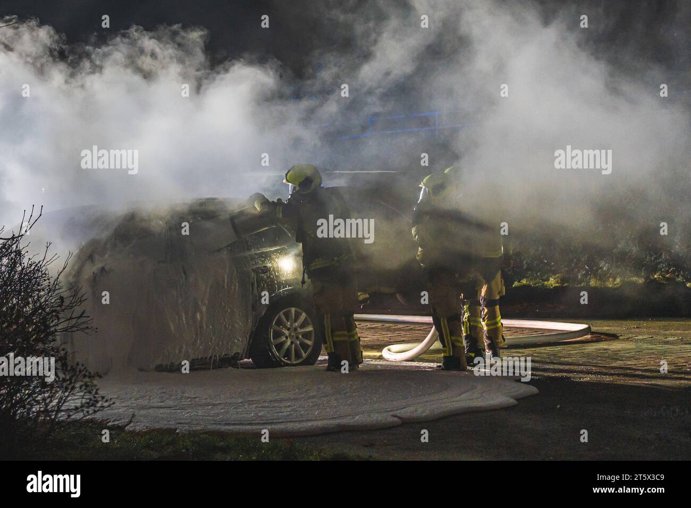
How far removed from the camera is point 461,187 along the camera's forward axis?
8633 mm

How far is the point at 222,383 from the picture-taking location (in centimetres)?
702

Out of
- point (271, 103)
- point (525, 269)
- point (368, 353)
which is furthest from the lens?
point (525, 269)

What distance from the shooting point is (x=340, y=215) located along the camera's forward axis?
26.0 ft

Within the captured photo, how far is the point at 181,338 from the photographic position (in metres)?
7.18

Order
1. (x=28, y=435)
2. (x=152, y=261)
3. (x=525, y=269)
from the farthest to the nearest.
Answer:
(x=525, y=269), (x=152, y=261), (x=28, y=435)

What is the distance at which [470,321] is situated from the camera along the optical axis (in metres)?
8.51

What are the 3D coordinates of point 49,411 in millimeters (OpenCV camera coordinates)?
(-1569, 831, 4633)

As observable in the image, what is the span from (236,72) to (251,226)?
536cm

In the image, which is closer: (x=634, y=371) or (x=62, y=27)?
(x=634, y=371)

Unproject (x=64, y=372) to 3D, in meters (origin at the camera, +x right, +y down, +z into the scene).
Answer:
(-1.56, 0.66, 4.85)

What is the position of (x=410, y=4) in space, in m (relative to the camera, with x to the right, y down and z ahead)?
(0.90, -3.44, 12.08)

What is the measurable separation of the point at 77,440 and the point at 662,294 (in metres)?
11.2

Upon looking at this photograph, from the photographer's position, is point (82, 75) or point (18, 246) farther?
point (82, 75)

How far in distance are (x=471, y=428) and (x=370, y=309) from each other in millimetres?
10615

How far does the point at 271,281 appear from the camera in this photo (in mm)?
7738

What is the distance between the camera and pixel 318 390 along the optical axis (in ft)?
22.0

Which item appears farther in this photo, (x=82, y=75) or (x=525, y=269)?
(x=525, y=269)

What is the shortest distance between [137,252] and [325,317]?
69.3 inches

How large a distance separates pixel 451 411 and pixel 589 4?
25.6ft

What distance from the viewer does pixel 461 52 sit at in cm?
1196

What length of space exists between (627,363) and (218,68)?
7.03 m

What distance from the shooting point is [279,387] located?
269 inches
